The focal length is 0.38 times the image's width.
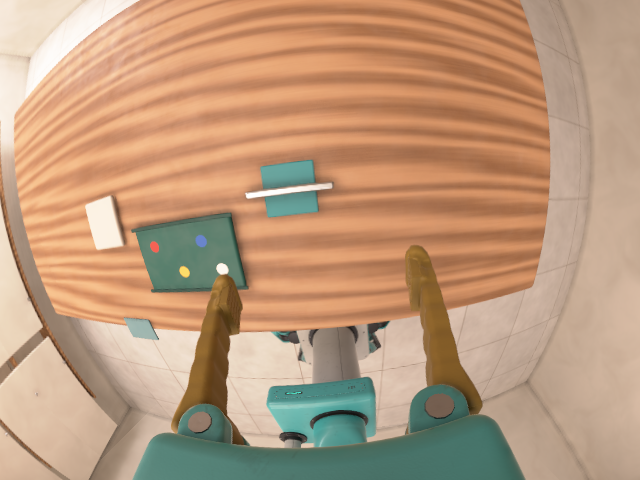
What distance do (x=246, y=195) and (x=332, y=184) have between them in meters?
0.143

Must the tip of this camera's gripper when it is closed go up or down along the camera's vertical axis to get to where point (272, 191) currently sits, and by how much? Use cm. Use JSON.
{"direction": "up", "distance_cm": 10.8}

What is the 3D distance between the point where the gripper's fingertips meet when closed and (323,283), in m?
0.290

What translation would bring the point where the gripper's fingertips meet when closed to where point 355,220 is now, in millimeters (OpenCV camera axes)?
(62, -63, 245)

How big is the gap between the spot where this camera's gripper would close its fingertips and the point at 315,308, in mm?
323

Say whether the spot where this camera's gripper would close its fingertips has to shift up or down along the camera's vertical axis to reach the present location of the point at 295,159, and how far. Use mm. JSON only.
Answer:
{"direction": "up", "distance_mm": 163}

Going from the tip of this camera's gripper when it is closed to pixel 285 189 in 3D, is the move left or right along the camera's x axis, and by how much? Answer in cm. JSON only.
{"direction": "left", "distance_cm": 5.6}

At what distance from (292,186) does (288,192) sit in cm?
1.2

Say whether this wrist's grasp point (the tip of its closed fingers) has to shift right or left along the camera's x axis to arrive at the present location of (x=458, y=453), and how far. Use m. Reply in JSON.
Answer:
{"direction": "right", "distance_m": 0.030}

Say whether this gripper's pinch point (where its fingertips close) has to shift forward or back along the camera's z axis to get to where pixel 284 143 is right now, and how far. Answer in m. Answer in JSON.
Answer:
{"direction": "forward", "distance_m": 0.202}

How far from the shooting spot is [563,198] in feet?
3.785

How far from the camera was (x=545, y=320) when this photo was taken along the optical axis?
60.12 inches

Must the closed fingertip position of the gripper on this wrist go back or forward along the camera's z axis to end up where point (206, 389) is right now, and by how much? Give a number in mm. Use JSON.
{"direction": "back", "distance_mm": 98}

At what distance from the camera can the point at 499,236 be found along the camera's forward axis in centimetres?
43.0

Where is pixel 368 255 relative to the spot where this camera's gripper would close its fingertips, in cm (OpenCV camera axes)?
(9.0, -0.1, 26.7)

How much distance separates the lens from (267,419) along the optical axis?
183.7cm

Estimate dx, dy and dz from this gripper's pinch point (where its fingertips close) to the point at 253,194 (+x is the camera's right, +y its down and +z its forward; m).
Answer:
(-0.110, -0.104, 0.210)

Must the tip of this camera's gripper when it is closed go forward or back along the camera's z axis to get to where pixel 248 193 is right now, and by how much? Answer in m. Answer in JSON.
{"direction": "forward", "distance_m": 0.210}

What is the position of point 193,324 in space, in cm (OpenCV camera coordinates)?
(-30.1, 20.1, 49.9)
